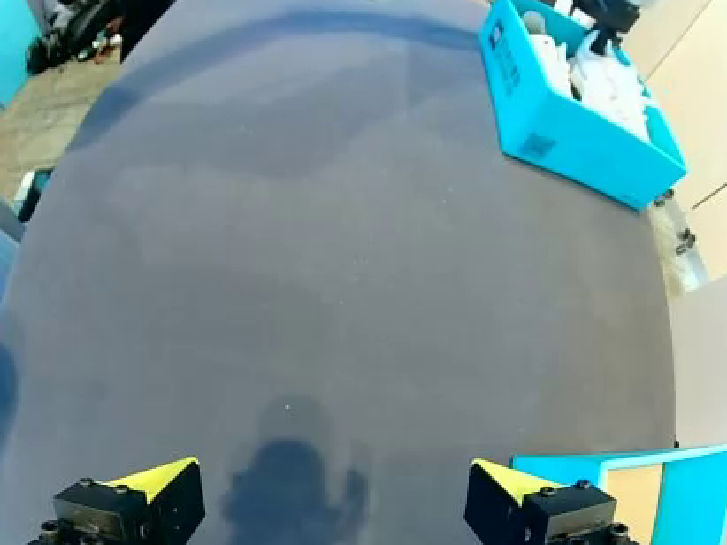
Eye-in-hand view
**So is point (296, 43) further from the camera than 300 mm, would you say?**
yes

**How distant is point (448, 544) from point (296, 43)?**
approx. 742 mm

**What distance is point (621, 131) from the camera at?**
approx. 399 mm

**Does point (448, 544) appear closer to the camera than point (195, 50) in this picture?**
yes

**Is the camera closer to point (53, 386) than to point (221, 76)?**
yes

